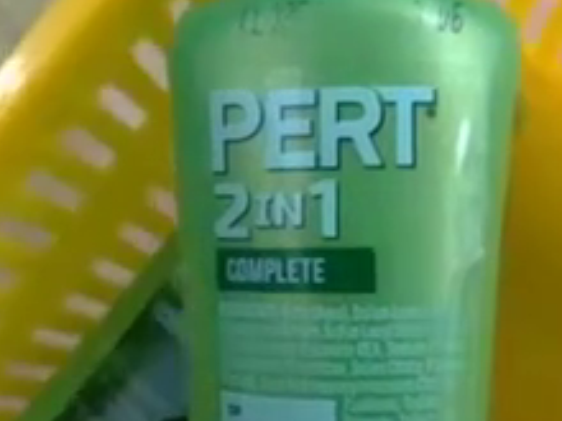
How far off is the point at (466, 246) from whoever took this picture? approx. 79 millimetres
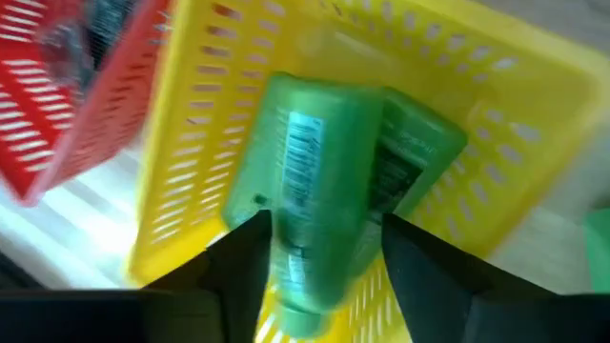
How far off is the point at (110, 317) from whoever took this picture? approx. 35 millimetres
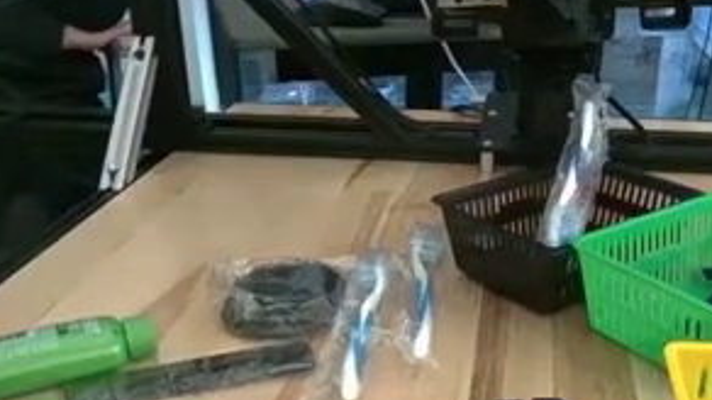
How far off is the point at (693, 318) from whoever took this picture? approx. 377 millimetres
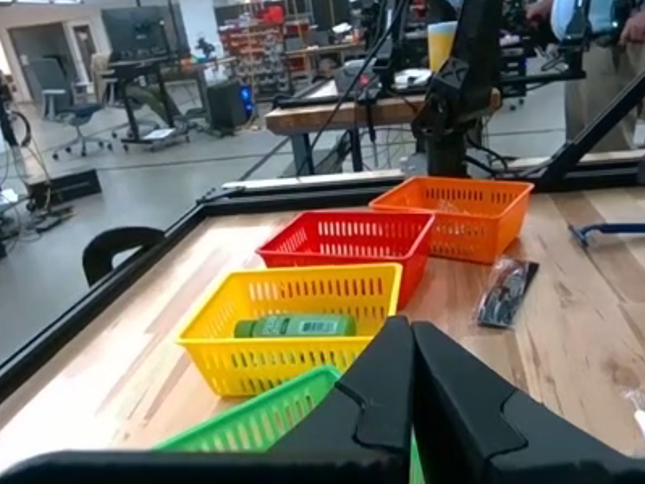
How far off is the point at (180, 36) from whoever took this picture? approx. 4531 millimetres
